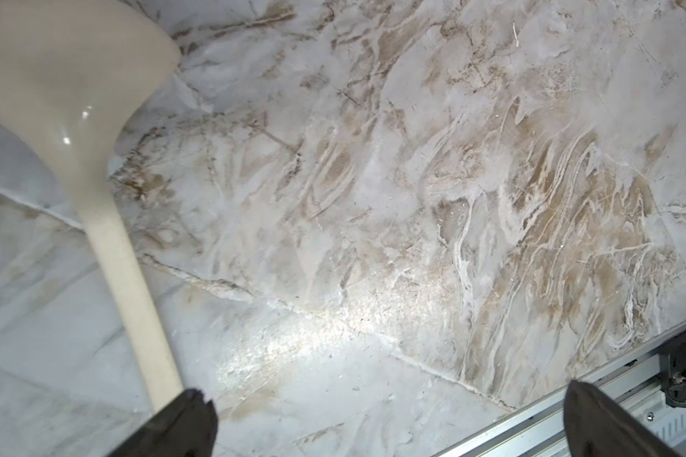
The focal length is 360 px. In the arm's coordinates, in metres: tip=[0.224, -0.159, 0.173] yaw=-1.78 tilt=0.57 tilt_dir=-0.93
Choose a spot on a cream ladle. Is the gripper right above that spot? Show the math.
Cream ladle: at (54, 59)
Going straight down, the gripper lands at: (295, 268)
Gap right in the picture ≈ -0.105 m
Gap up in the picture ≈ 0.103 m
Picture right, in the arm's axes = (cos(yaw), sin(yaw)) = (cos(-1.78), sin(-1.78)) = (-0.208, -0.978)
Picture up, in the arm's axes = (-sin(yaw), cos(yaw)) = (0.978, -0.208)
Move = gap right * picture right + gap up * picture up = -0.105 * (-0.208, -0.978) + 0.103 * (0.978, -0.208) = (0.123, 0.081) m
Goal = tip + move = (0.224, -0.159) + (0.123, 0.081) = (0.347, -0.078) m
Distance to move = sqrt(0.123^2 + 0.081^2) = 0.147 m
Lined up (within 0.02 m)? 0.147 >= 0.02, so no
